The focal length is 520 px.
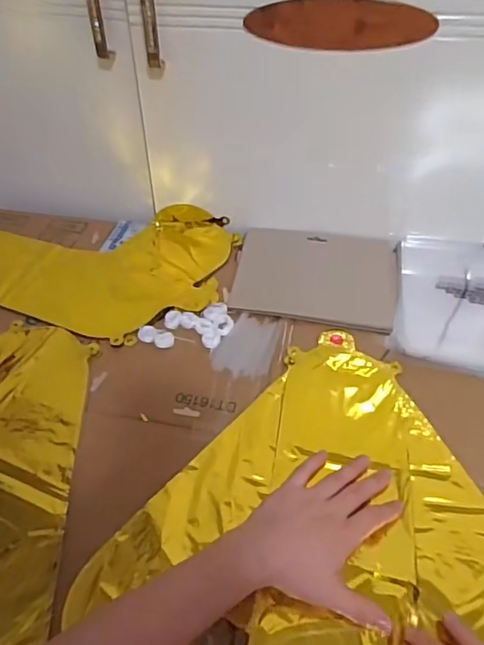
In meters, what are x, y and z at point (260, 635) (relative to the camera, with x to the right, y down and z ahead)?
(0.013, 0.237, 0.399)

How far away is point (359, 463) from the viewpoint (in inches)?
19.39

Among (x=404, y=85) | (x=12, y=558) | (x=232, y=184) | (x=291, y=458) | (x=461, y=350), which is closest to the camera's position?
(x=12, y=558)

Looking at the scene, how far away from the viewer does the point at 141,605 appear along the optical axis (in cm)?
36.6

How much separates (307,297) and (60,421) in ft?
1.06

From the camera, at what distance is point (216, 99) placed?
632 millimetres

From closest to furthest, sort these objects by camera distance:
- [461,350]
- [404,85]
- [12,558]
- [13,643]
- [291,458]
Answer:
1. [13,643]
2. [12,558]
3. [291,458]
4. [404,85]
5. [461,350]

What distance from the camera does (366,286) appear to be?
661 millimetres

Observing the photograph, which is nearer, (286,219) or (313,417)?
(313,417)

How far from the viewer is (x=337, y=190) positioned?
0.71 m

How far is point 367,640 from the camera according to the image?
1.306ft

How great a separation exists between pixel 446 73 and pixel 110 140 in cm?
44.2

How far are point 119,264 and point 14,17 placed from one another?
13.21 inches

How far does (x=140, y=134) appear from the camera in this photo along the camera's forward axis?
0.69 metres

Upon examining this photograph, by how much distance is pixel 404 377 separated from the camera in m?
0.61

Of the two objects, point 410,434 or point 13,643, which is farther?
point 410,434

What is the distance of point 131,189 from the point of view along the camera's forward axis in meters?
0.77

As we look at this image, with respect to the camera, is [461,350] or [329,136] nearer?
[329,136]

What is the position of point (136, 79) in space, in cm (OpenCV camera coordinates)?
(-13.0, -30.0, 62.9)

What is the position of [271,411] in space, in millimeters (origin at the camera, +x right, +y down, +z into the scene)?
(30, 91, 540)

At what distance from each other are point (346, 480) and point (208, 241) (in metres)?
0.39

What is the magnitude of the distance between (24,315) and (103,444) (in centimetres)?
21.6

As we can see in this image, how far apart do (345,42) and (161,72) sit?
0.686 feet
